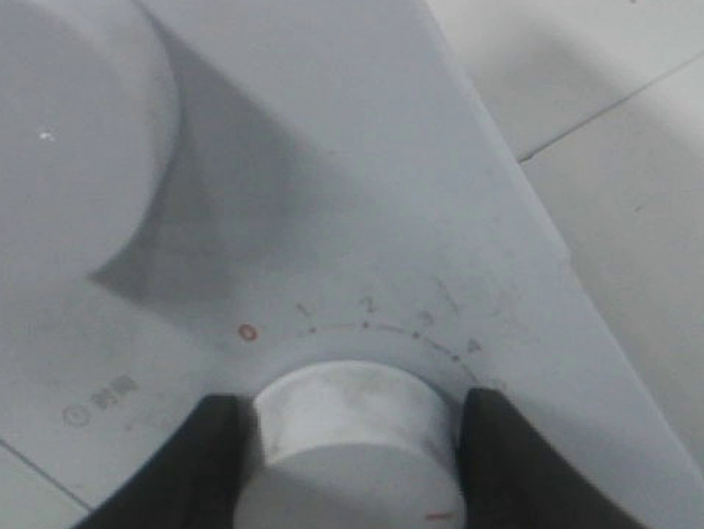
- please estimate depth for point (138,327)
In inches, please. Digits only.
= 4.4
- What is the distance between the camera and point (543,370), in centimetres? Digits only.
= 12.5
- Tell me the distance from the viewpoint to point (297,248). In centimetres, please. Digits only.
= 10.9
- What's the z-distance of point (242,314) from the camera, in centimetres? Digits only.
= 11.4
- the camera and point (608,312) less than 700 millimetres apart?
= yes
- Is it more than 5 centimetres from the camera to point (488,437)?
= yes
